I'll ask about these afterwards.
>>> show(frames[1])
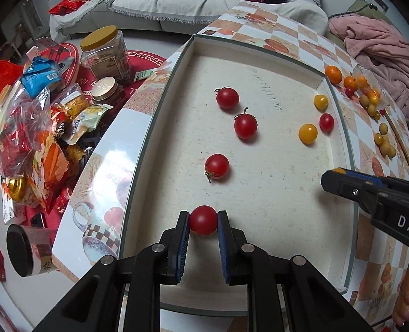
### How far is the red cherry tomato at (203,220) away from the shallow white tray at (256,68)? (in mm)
218

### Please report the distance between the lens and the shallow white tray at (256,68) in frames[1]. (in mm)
207

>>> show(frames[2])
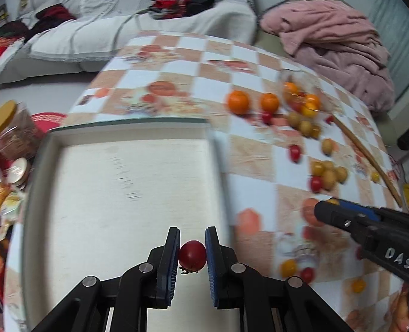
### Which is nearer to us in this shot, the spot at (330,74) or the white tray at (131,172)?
white tray at (131,172)

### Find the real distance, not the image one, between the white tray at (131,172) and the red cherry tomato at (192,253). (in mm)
133

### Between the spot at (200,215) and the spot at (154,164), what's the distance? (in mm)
79

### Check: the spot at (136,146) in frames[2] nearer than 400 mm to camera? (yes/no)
Yes.

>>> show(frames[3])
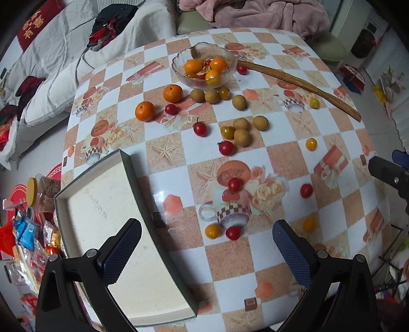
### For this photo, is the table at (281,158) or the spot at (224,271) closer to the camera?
spot at (224,271)

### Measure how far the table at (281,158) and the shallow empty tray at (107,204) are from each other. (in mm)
309

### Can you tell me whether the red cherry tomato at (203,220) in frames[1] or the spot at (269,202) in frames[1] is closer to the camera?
red cherry tomato at (203,220) in frames[1]

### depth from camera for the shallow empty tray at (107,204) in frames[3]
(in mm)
237

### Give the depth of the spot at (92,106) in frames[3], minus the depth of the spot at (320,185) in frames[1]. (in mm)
151

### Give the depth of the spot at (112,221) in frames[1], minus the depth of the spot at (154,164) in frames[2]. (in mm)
-80

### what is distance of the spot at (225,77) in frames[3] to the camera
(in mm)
245

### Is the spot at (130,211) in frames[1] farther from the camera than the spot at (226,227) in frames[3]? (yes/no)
No.

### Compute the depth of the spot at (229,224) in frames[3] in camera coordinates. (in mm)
222

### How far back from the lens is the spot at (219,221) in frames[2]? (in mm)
170

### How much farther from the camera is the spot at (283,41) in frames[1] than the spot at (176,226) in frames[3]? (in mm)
35

